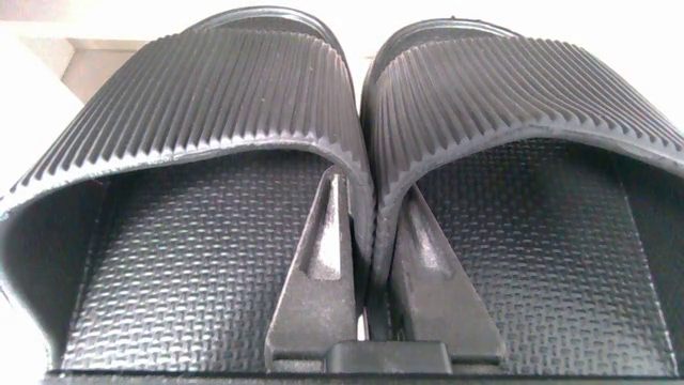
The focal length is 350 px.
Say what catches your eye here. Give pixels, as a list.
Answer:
- black slippers [213,128]

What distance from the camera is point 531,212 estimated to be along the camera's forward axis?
0.129 meters
